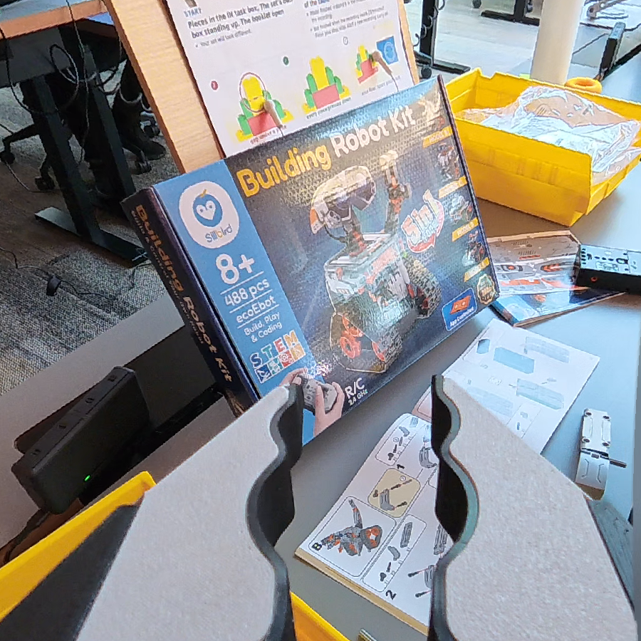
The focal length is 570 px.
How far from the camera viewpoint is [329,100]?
62.1 centimetres

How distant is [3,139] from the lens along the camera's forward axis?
2.864m

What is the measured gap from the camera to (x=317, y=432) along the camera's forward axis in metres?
0.489

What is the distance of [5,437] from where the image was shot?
1.808 feet

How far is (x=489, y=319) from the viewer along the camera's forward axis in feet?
2.144

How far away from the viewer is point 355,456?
1.644 ft

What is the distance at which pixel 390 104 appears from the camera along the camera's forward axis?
0.555 meters

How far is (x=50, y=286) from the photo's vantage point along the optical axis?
2.010m
